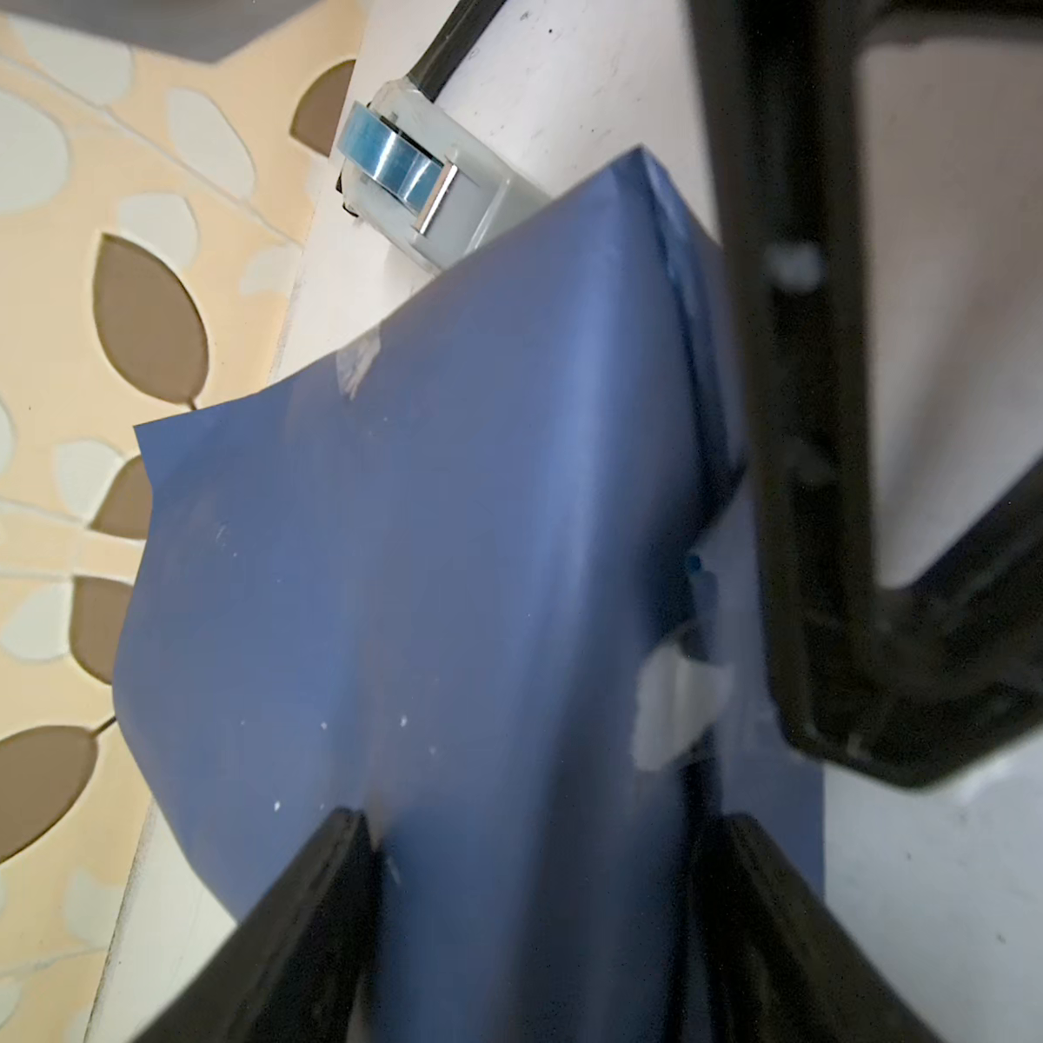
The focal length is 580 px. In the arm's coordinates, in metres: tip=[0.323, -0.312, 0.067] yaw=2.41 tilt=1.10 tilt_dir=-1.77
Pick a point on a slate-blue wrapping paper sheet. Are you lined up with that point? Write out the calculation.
Slate-blue wrapping paper sheet: pixel (414, 584)
Spot straight below the gripper: (544, 857)
Error right in the picture ~ -0.008 m
Error up in the picture ~ 0.039 m
Picture right, in the arm's axes = (cos(yaw), sin(yaw)) = (cos(2.41), sin(2.41)) = (-0.744, 0.668)
Picture up, in the arm's axes = (-sin(yaw), cos(yaw)) = (-0.668, -0.744)
Move = error right * picture right + error up * picture up = -0.008 * (-0.744, 0.668) + 0.039 * (-0.668, -0.744) = (-0.020, -0.034) m
New position = tip + move = (0.323, -0.312) + (-0.020, -0.034) = (0.303, -0.346) m
Length of the move = sqrt((-0.020)**2 + (-0.034)**2) = 0.039 m
Lined up (within 0.02 m)? 0.039 >= 0.02, so no
